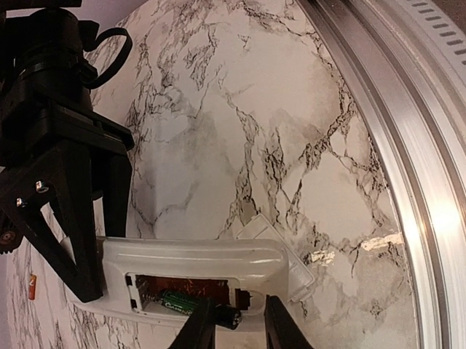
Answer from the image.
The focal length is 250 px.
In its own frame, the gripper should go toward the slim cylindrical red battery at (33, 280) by 32.5 centimeters to the left and 17.0 centimeters down.
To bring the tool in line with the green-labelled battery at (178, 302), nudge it left.
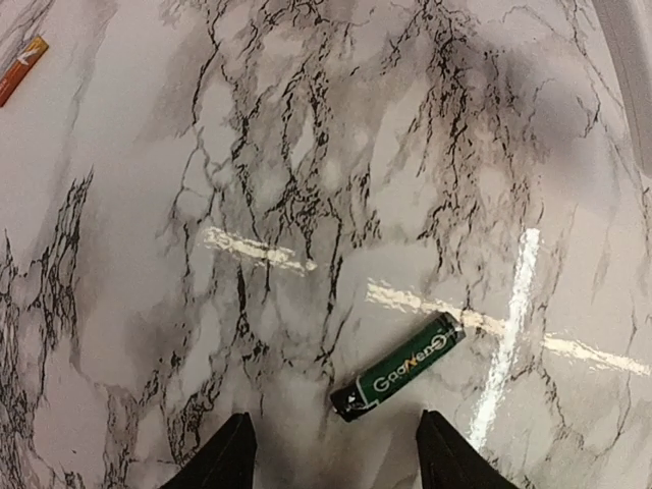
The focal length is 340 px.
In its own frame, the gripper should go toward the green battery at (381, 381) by 1.3 centimeters to the right and 1.5 centimeters up.
